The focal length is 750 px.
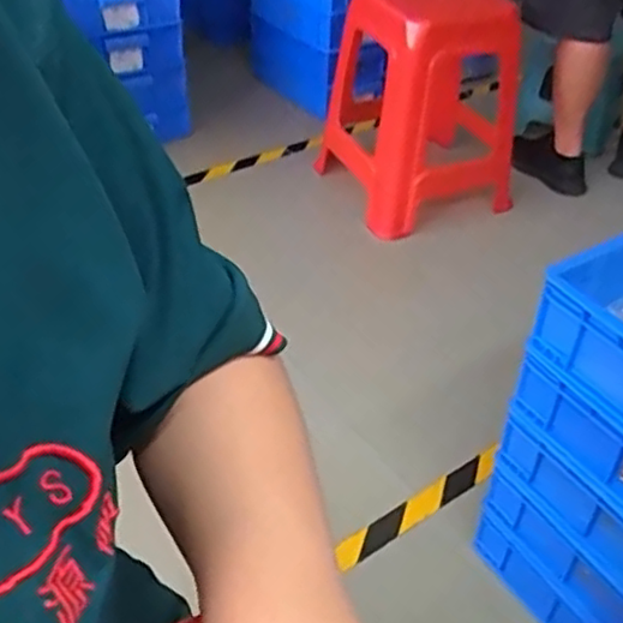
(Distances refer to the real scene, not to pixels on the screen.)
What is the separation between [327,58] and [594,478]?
1432mm

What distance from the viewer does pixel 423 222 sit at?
6.355 ft

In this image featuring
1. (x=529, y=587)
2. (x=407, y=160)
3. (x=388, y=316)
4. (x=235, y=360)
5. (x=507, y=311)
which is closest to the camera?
(x=235, y=360)

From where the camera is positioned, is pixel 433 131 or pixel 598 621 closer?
pixel 598 621

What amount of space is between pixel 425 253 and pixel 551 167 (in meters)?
0.383

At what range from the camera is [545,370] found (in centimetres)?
84.4

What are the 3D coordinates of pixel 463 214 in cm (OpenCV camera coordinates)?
(38.2, -24.4, 186.9)

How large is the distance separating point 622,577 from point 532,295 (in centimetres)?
97.1

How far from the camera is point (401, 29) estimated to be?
4.814 ft

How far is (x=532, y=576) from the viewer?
3.297 feet

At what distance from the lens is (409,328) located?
1.943 metres

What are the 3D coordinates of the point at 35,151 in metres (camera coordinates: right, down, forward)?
(-0.071, -0.041, 0.197)

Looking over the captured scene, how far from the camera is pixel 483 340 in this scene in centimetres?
182.7

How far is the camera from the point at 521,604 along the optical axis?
41.65 inches

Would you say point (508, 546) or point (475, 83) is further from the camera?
point (475, 83)

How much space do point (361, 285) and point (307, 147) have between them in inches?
15.63

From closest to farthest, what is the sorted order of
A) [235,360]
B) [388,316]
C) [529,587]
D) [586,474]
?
[235,360]
[586,474]
[529,587]
[388,316]

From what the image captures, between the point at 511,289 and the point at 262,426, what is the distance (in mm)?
1549

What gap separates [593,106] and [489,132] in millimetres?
270

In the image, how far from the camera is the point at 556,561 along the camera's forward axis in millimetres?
947

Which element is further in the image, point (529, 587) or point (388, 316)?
point (388, 316)

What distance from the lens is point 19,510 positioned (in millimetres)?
199

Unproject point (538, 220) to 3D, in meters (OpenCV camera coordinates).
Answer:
(0.530, -0.213, 1.736)
